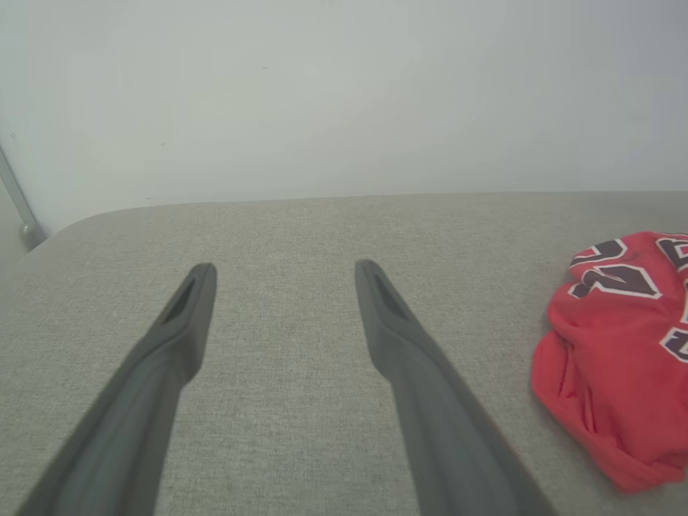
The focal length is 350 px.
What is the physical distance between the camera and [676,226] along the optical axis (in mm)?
413

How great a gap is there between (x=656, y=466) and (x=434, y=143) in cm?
57.1

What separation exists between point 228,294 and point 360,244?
144 mm

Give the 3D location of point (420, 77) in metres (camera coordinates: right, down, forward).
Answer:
(0.128, -0.305, 0.593)

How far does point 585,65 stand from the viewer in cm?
60.0

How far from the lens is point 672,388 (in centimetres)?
19.4

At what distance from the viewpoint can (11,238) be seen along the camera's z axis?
0.64m

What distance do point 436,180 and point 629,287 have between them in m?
0.49

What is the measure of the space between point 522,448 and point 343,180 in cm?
55.2

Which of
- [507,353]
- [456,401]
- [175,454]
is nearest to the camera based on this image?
[456,401]

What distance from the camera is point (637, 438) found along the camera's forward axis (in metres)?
0.18

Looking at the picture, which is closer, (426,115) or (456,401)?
(456,401)

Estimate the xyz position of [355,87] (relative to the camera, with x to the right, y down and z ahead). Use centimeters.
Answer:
(2.1, -29.3, 59.6)

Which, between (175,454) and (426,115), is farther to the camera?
(426,115)

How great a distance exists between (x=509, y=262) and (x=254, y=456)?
274 millimetres

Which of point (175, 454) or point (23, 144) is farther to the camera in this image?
point (23, 144)

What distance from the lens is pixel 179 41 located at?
0.54m

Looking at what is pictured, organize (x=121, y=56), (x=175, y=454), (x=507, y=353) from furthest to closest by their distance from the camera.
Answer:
(x=121, y=56) > (x=507, y=353) > (x=175, y=454)

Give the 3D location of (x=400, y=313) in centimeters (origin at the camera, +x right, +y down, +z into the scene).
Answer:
(1.3, 1.3, 8.6)

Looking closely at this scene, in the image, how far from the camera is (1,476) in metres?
0.17

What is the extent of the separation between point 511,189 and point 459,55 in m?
0.27

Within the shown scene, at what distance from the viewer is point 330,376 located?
9.24 inches

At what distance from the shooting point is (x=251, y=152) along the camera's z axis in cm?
64.6
